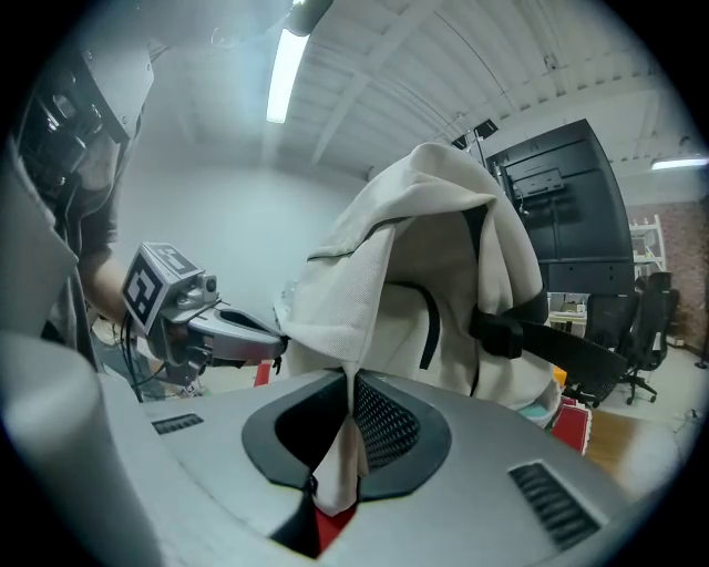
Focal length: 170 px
| closer one (the spot at (390, 160), the spot at (275, 343)) | The spot at (275, 343). |
| closer one (the spot at (211, 199), the spot at (304, 163)) | The spot at (211, 199). |
| closer one (the spot at (386, 154), the spot at (264, 254)) | The spot at (264, 254). |
| the spot at (280, 189) distance to camera | 2.02 metres. |
| est. distance the spot at (390, 160) to the spot at (275, 343) | 3.11 metres. |
| dist the spot at (386, 154) to the spot at (304, 163) | 1.28 metres. |
